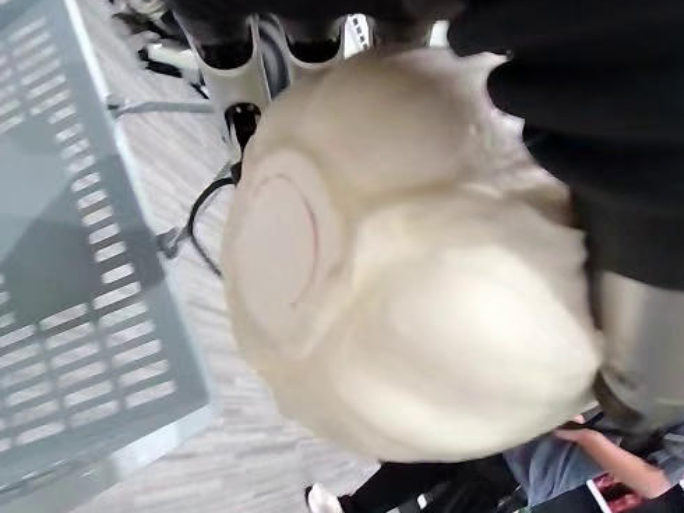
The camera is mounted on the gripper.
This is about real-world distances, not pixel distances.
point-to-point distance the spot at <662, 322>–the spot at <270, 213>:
4 in
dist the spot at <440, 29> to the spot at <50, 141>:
12 in
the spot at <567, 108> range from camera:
2 in
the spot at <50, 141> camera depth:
12 in
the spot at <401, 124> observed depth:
4 in
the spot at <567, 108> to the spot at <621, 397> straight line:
3 in
